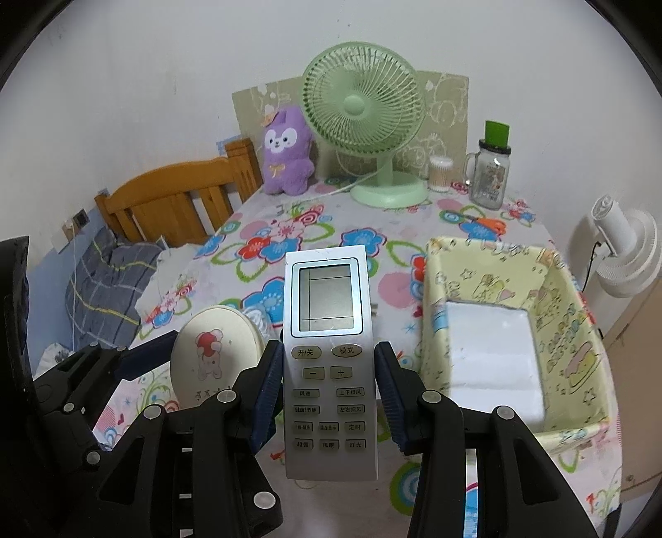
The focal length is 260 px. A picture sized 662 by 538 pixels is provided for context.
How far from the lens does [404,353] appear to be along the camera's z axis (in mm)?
258

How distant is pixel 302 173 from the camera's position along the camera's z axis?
0.549 metres

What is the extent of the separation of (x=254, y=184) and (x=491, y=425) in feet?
2.378

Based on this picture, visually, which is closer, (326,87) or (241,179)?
(326,87)

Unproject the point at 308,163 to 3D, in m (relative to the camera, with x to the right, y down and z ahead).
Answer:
(-0.048, -0.278, 0.544)

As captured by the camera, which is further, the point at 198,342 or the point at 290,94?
the point at 290,94

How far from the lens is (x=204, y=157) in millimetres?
653

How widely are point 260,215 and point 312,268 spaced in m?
0.440

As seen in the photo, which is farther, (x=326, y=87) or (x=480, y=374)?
(x=326, y=87)

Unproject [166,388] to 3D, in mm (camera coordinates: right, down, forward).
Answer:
(-204, 132, 252)

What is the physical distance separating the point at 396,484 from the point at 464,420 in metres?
0.160

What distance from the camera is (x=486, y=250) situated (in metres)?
0.221

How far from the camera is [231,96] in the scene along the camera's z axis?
510 millimetres

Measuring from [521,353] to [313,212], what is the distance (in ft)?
1.428

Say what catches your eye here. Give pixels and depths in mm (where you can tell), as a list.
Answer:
- cotton-swab tub (440, 173): 488 mm
- purple plush (288, 149): 516 mm
- jar mug (492, 174): 395 mm
- silver air-conditioner remote (330, 352): 115 mm
- mirror (213, 356)
- yellow fabric basket (579, 335)

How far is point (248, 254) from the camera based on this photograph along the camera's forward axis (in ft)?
1.397

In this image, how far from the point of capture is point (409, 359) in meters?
0.252

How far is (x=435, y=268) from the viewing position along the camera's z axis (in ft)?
0.669
